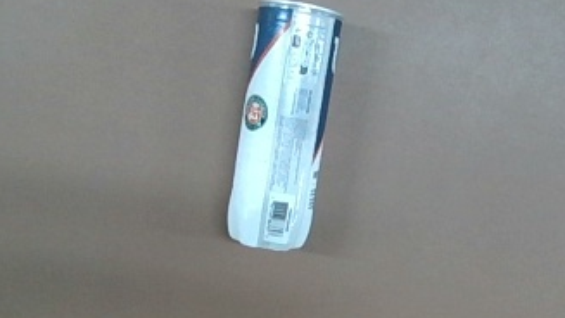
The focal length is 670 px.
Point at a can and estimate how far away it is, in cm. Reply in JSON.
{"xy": [296, 44], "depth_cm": 55.0}
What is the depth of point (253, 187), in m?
0.577
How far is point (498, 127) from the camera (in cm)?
63.0
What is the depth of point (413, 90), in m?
0.625
